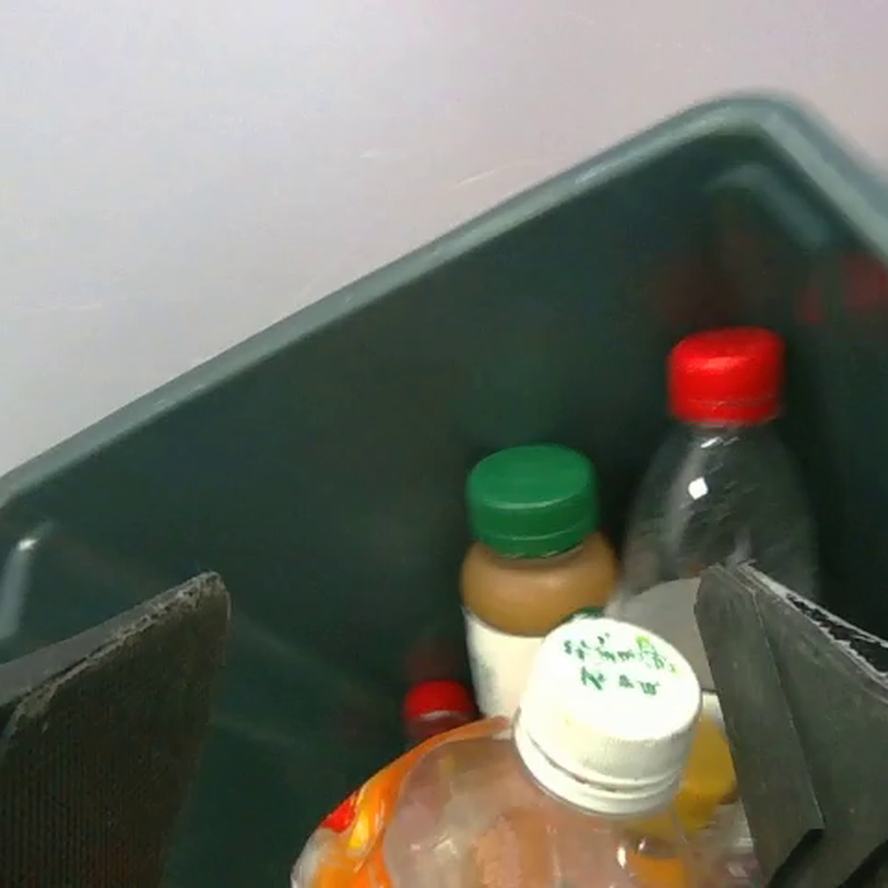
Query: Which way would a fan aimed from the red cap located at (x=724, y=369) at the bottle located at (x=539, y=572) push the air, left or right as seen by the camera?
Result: left
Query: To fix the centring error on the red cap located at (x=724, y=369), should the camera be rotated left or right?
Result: right
